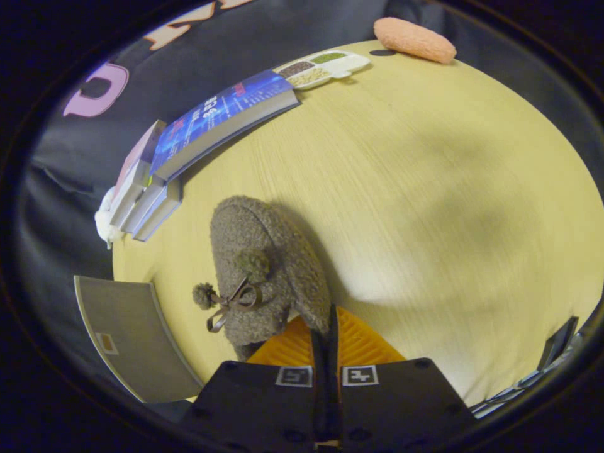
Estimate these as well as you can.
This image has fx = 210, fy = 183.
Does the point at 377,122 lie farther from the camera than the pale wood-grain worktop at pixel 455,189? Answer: yes
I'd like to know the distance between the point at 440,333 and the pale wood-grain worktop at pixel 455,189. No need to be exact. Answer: Looks like 15 cm.
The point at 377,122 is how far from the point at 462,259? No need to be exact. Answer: Around 19 cm.
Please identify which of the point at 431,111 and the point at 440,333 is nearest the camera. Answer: Looks like the point at 440,333.
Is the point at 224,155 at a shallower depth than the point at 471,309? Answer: no
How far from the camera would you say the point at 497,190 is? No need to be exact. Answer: Around 13 cm.
